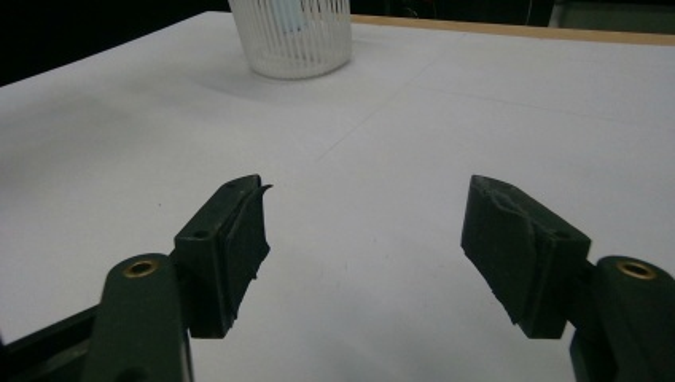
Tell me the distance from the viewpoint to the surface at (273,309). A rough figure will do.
6 in
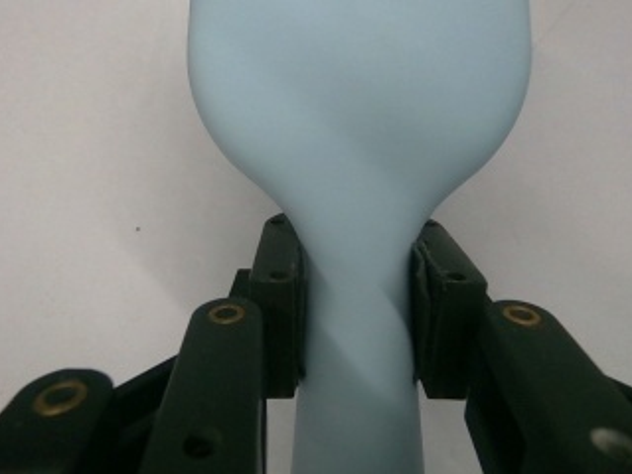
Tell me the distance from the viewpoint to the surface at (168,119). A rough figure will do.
7 in
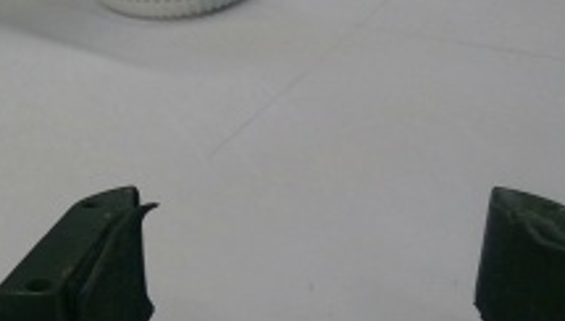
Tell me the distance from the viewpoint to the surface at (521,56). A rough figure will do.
11 in
